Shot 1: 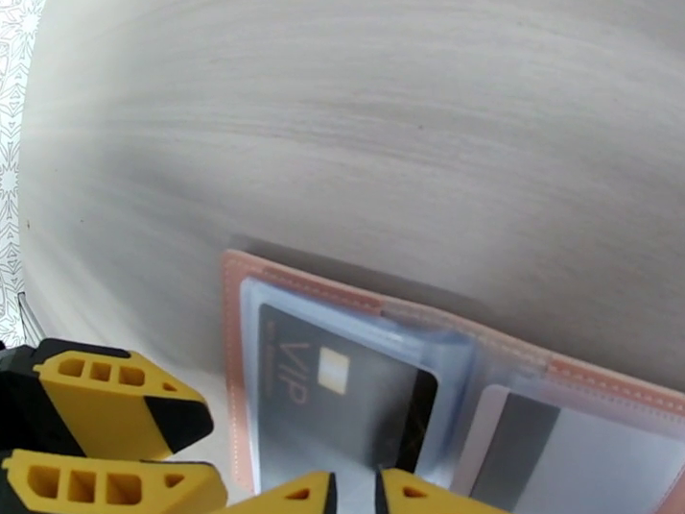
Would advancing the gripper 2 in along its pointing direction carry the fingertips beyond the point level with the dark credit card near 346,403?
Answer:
yes
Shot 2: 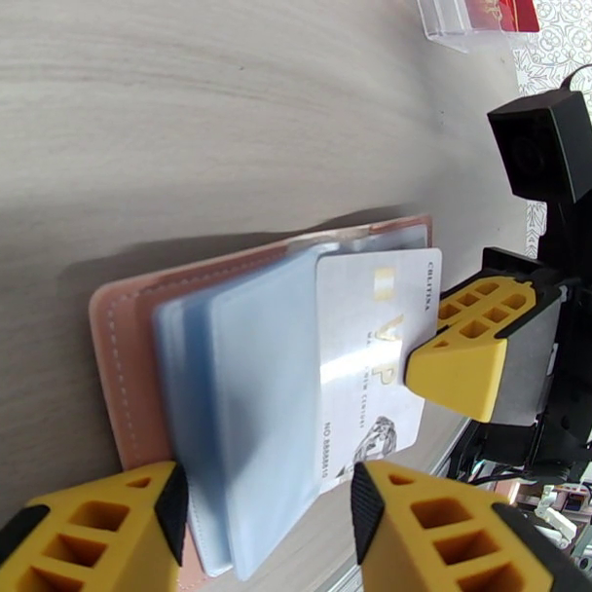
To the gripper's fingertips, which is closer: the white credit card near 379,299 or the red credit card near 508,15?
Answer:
white credit card
